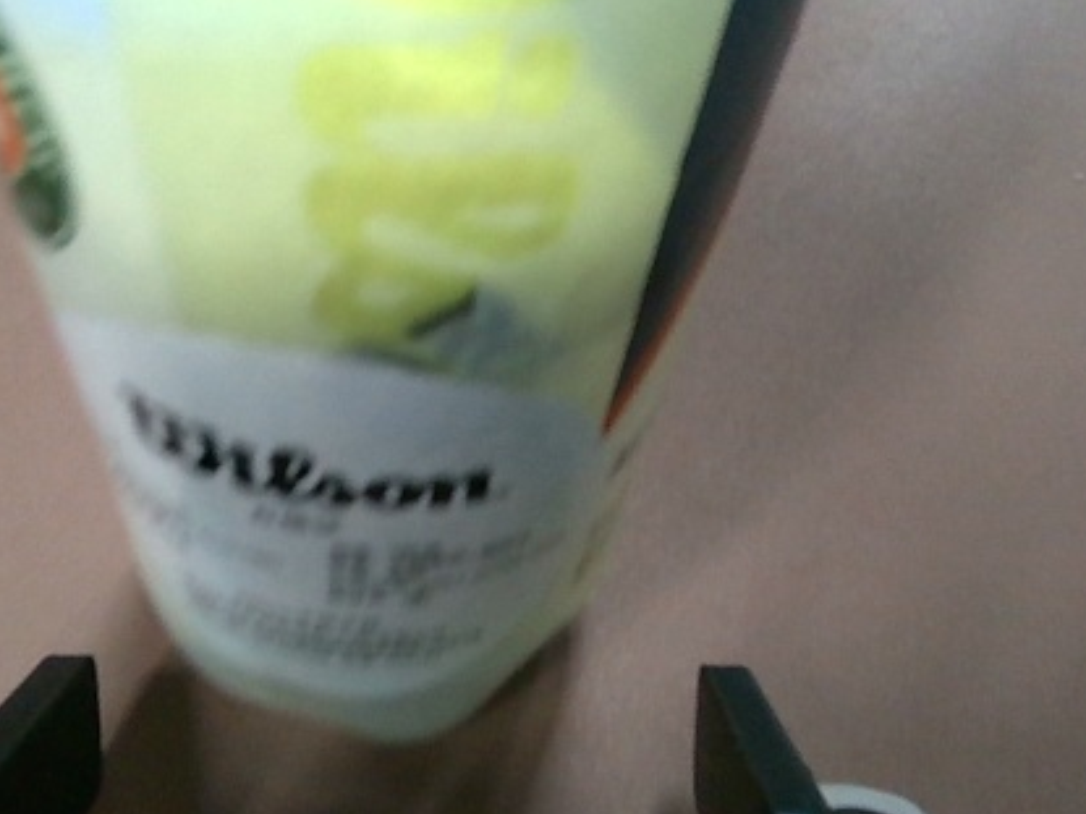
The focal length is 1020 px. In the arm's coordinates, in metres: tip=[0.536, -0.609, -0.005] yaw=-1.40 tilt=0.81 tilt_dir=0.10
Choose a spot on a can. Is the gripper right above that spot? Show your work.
Can: at (328, 464)
Spot straight below the gripper: (399, 727)
Error right in the image ≈ -0.008 m
Error up in the image ≈ -0.010 m, ignoring height (the point only appears above the landing spot because of the viewpoint)
Image right, in the arm's axes = (cos(yaw), sin(yaw)) = (cos(-1.40), sin(-1.40)) = (0.170, -0.985)
Image up, in the arm's axes = (-sin(yaw), cos(yaw)) = (0.985, 0.170)
Move = error right × image right + error up × image up = -0.008 × (0.170, -0.985) + (-0.010) × (0.985, 0.170) = (-0.011, 0.006) m
New position = tip + move = (0.536, -0.609) + (-0.011, 0.006) = (0.525, -0.603) m
Length of the move = √((-0.011)² + 0.006²) = 0.013 m
Lined up (within 0.02 m)? 0.013 < 0.02, so yes
